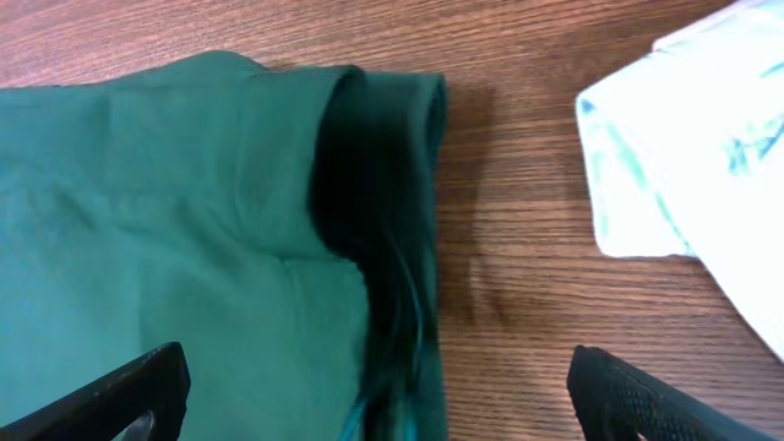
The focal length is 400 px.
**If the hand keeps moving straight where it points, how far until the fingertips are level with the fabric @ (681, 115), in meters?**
Close to 0.031 m.

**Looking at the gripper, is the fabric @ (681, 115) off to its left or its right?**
Pretty sure it's right.

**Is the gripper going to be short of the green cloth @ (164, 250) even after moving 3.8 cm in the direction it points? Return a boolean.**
True

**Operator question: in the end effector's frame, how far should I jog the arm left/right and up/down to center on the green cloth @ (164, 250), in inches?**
You'd move 4.2 in left and 0.8 in down.

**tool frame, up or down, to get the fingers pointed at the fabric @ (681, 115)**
Move up.

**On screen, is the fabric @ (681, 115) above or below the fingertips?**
The fabric @ (681, 115) appears above the fingertips in the image.

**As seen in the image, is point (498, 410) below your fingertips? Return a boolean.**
True.

